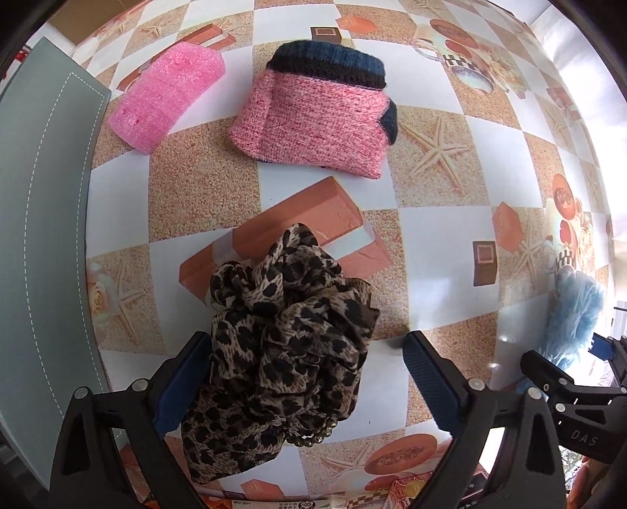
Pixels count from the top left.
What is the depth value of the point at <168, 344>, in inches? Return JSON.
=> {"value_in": 4}
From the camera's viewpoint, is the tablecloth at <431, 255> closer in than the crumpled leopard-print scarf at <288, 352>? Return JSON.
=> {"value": false}
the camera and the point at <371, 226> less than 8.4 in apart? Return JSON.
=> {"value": true}
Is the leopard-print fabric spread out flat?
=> No, it is bunched up.
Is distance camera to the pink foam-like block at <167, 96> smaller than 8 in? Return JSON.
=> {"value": true}
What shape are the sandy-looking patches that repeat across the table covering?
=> They are roughly square, like tiles in a checkerboard.
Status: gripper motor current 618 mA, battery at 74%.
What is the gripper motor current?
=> 618 mA
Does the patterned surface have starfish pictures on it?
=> Yes, there are starfish pictures in several places on the surface.
